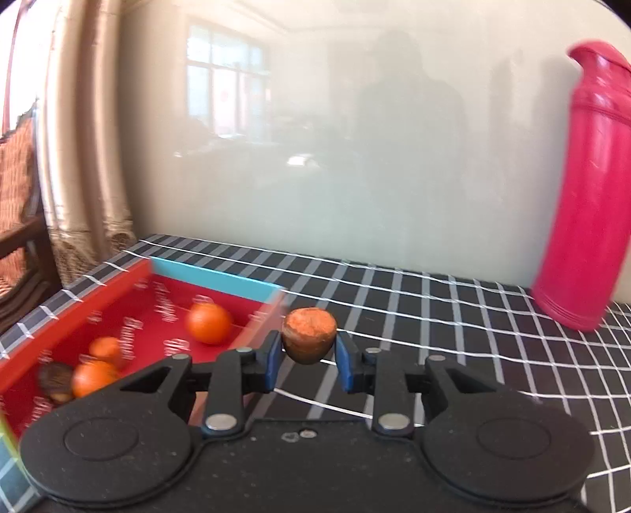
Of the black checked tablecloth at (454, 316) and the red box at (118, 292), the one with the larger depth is the black checked tablecloth.
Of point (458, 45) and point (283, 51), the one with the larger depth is point (283, 51).
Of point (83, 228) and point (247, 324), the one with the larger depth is point (83, 228).
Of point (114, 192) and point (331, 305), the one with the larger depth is point (114, 192).
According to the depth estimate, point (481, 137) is 31 cm from the camera.
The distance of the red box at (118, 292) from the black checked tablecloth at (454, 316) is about 35 cm.
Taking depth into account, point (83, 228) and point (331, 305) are 51 cm apart.
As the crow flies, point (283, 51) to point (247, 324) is 38 cm.
